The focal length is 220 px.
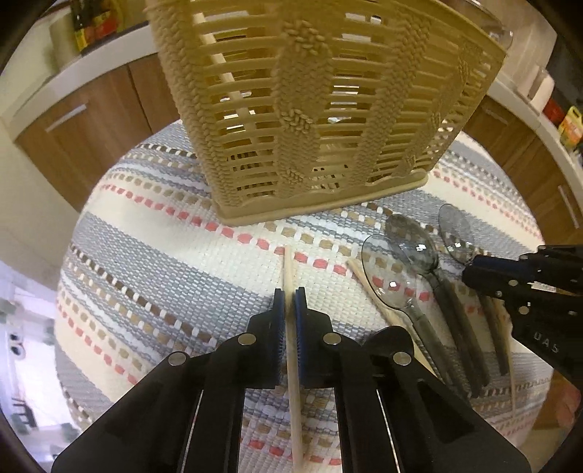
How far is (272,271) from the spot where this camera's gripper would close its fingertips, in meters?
0.02

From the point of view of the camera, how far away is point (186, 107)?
0.219ft

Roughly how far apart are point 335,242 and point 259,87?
10.7 cm

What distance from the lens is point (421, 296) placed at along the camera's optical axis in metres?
0.13

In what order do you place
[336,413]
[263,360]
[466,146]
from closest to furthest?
[263,360] → [336,413] → [466,146]

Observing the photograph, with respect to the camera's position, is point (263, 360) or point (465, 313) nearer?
point (263, 360)

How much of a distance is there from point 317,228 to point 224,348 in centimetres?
10.2

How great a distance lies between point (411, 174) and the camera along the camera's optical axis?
153 millimetres

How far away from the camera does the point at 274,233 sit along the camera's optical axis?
14.9cm

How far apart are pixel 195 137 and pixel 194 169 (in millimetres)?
99

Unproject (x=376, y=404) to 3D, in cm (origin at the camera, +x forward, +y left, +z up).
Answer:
(4.6, -2.3, -4.4)

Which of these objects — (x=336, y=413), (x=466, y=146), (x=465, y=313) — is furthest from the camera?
(x=466, y=146)

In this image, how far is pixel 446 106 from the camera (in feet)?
0.29

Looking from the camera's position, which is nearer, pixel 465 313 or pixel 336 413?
pixel 336 413

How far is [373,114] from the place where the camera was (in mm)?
88

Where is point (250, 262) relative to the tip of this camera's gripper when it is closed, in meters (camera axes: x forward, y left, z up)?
(0.009, 0.025, 0.021)

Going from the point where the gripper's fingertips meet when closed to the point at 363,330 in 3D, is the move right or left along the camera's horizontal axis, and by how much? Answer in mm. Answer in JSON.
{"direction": "right", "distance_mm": 44}

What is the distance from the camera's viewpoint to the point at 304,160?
0.358ft

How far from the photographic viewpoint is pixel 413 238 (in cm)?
15.1

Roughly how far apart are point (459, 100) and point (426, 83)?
4.3 centimetres

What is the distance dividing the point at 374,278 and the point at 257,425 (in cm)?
11.9

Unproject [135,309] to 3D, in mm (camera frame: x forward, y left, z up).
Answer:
(121, 107, -47)

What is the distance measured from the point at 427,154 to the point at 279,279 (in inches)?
5.47

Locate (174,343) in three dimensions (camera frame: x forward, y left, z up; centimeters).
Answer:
(11.5, 7.2, -6.4)

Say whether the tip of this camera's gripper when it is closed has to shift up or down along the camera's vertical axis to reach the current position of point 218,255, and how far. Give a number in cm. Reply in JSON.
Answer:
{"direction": "up", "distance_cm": 2.5}

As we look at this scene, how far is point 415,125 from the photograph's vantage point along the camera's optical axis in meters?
0.10
